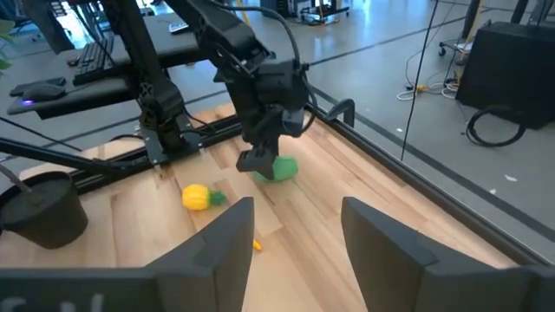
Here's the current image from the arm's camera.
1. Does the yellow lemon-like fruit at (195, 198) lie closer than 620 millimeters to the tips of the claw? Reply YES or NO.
YES
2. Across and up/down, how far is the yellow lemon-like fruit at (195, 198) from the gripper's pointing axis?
157 millimeters left, then 194 millimeters down
